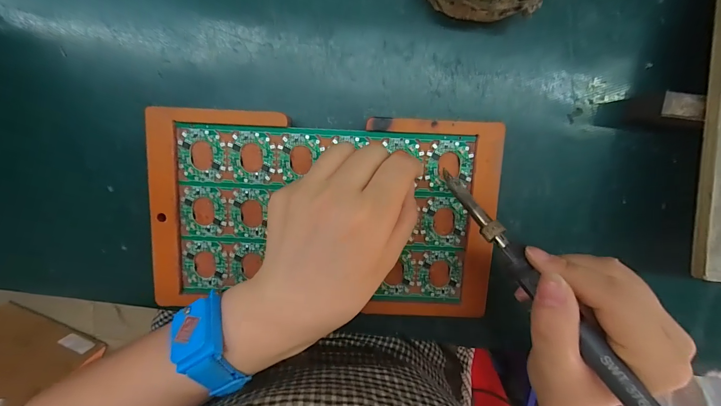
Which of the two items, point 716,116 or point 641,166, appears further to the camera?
point 641,166

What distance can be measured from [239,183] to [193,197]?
0.035m

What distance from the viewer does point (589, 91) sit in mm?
233

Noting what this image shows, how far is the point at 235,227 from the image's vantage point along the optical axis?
23.8 cm

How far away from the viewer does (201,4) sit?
0.225 meters

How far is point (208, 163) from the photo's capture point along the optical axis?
23.1 cm

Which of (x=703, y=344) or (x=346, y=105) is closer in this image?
(x=346, y=105)

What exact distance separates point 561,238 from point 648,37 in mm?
149

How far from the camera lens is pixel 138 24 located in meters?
0.228

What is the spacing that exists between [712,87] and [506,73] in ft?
0.384

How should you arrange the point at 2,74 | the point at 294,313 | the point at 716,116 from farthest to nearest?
the point at 2,74, the point at 716,116, the point at 294,313

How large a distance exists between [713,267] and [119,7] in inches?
16.31

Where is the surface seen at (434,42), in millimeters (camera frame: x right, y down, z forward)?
(51, -110, 228)

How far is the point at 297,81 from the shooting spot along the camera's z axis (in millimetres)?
234

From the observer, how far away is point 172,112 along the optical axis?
0.729ft

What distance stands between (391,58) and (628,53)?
0.162 m

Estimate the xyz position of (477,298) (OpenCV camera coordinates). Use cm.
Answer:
(8.5, 7.0, 24.3)

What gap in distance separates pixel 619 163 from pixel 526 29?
0.386ft

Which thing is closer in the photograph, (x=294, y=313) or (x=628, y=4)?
(x=294, y=313)

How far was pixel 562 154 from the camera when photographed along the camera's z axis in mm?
240

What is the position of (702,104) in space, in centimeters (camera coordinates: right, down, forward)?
(21.1, -6.1, 20.5)

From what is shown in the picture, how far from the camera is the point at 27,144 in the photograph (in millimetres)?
369

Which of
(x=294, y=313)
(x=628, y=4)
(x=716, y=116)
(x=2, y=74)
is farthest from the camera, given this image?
(x=2, y=74)
